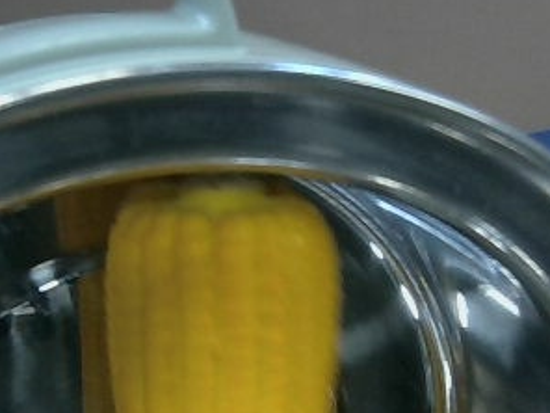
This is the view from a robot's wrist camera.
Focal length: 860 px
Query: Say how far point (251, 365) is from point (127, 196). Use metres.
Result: Just about 0.045 metres.
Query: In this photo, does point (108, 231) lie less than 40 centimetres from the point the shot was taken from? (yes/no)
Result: yes
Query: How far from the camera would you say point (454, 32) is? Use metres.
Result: It's about 0.295 metres away.
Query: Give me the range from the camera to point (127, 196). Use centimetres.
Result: Its depth is about 18.2 centimetres.
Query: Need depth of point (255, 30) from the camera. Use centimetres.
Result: The depth is 27.3 centimetres.
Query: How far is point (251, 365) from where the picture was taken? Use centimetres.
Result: I'd estimate 18.5 centimetres.
